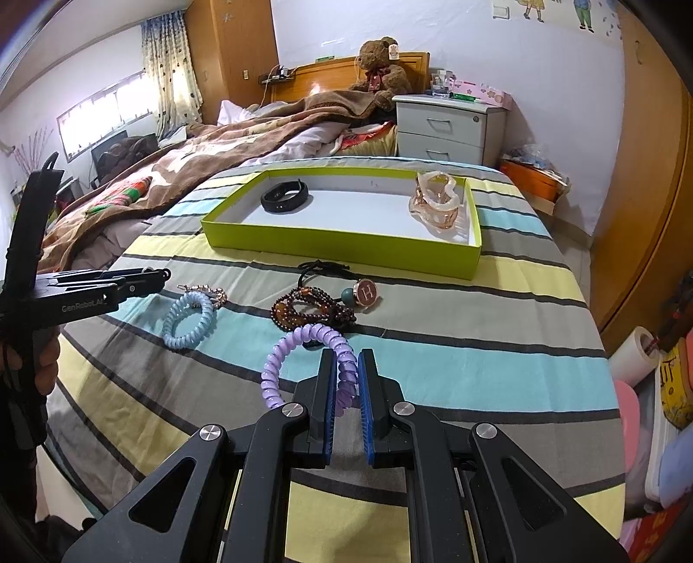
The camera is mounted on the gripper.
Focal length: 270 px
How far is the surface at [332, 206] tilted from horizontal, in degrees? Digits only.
1
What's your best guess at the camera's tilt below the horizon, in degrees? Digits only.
43
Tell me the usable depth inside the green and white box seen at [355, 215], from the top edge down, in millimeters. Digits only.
31
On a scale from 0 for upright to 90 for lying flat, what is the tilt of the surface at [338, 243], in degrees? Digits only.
2
